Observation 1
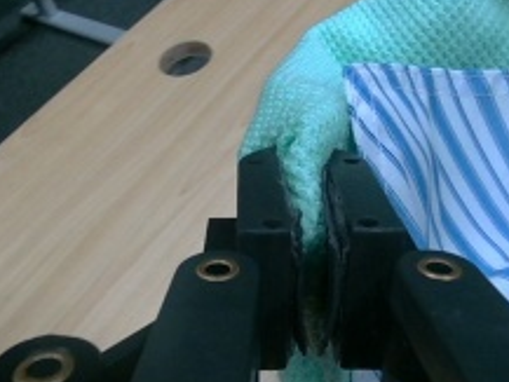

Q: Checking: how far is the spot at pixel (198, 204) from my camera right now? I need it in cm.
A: 36.3 centimetres
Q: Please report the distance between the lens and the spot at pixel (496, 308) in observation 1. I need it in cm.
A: 6.5 centimetres
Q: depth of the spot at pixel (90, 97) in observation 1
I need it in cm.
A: 46.2 centimetres
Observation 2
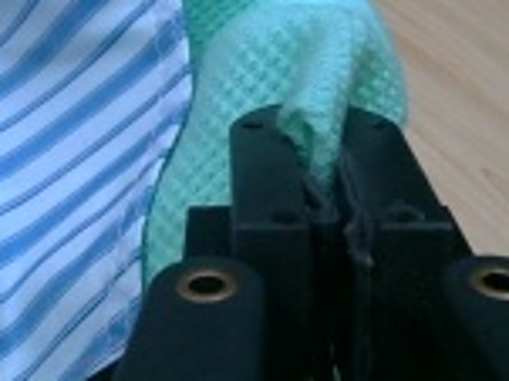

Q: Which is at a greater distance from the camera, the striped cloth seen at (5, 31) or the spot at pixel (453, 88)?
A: the spot at pixel (453, 88)
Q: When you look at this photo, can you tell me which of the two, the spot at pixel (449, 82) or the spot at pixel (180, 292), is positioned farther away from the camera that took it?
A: the spot at pixel (449, 82)
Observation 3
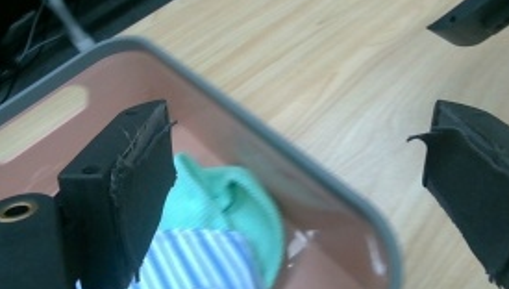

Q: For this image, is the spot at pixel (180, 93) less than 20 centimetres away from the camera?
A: no
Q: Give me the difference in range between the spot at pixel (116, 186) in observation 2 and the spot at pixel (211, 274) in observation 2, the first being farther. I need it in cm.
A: 4.9 centimetres
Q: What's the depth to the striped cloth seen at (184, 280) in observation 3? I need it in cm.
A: 23.8 centimetres
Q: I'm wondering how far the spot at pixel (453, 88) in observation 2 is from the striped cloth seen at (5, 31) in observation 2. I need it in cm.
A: 29.8 centimetres
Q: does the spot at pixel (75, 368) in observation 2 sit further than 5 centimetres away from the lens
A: yes
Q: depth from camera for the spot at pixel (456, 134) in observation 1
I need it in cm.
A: 12.8 centimetres
